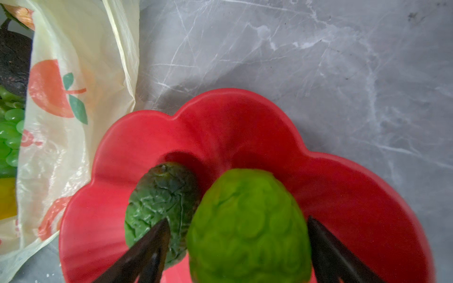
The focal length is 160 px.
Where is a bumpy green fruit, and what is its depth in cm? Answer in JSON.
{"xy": [249, 242], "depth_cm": 7.1}
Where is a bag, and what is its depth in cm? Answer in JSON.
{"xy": [81, 93], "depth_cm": 11.8}
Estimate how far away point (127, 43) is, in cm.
14.0
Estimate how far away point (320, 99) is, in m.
0.126
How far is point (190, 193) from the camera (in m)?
0.118
